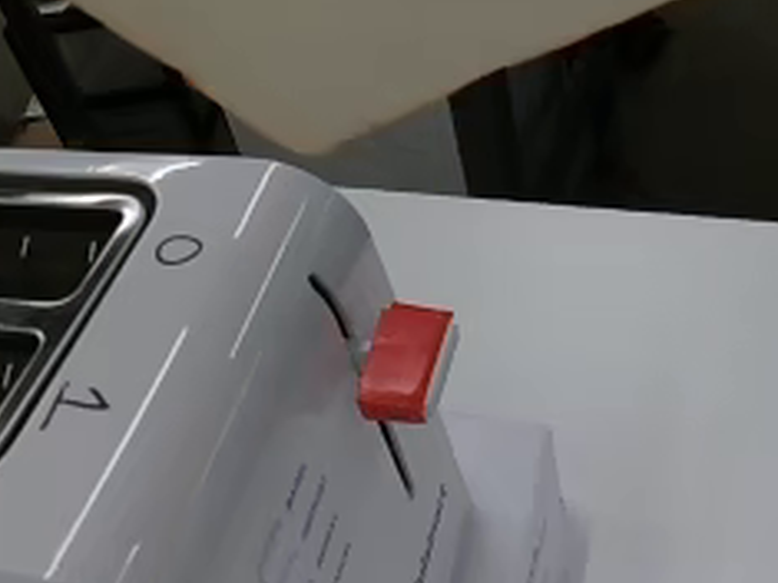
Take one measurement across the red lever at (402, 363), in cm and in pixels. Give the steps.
Real span ≈ 2.1 cm
Opposite edges: (370, 355), (443, 374)
Span in pixels = √((443 − 370)² + (374 − 355)²) = 75 px
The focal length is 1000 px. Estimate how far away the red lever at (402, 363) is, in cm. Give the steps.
Depth = focal length × real span ÷ span in pixels = 1000 × 2.1 ÷ 75 = 28.0 cm
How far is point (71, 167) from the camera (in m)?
0.318
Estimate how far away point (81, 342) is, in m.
0.255
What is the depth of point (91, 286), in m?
0.269
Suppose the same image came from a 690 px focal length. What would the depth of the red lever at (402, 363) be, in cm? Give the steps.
Depth = focal length × real span ÷ span in pixels = 690 × 2.1 ÷ 75 = 19.3 cm
